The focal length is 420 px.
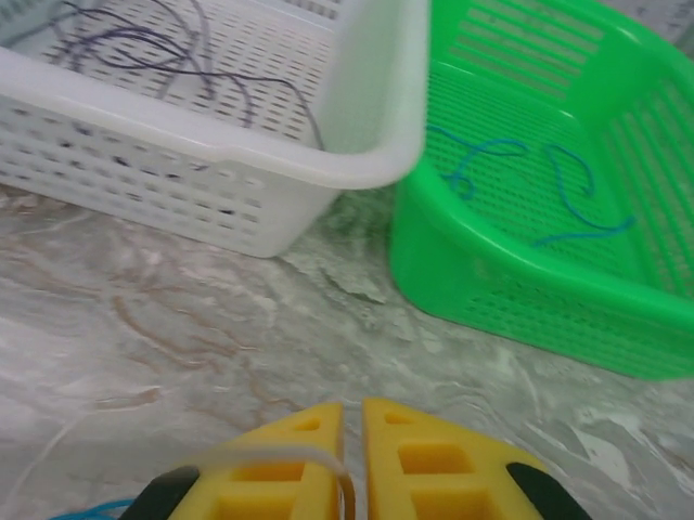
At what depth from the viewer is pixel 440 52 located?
0.418 metres

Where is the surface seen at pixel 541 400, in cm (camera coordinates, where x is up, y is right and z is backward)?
(-7.7, 10.6, -23.2)

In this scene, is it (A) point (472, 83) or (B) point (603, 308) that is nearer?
(B) point (603, 308)

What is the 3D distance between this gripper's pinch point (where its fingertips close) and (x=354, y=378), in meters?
0.115

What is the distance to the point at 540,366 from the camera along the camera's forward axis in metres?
0.245

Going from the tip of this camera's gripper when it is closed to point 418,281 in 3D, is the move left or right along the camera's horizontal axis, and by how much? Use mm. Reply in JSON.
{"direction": "right", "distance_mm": 34}

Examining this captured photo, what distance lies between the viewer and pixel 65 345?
0.575 ft

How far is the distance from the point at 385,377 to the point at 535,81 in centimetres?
37.1

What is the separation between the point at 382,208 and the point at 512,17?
265mm

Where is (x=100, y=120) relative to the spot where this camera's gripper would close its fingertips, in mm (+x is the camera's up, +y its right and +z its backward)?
(74, -70, -23)

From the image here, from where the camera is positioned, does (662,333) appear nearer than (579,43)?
Yes

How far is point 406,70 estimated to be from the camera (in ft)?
0.607

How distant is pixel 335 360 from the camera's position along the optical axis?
209 mm

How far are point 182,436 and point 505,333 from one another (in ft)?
0.556

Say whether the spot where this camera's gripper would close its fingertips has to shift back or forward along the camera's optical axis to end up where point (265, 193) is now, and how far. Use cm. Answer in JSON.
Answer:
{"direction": "forward", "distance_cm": 6.8}

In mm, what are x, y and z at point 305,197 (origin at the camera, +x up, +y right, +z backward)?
(24, -17, -163)

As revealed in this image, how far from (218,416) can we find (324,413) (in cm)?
11.3

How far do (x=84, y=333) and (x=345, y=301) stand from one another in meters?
0.123

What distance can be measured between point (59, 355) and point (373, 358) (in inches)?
5.48

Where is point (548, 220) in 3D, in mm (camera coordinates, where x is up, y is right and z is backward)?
(31, 154, -326)

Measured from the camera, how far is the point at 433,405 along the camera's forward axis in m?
0.210

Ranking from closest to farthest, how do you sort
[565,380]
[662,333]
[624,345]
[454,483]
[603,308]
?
1. [454,483]
2. [603,308]
3. [662,333]
4. [624,345]
5. [565,380]

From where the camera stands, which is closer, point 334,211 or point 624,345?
point 624,345

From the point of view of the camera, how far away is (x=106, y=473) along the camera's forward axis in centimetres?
15.4

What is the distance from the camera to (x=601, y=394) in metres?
0.247

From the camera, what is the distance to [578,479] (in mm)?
211

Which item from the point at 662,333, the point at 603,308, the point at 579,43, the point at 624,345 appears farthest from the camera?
the point at 579,43
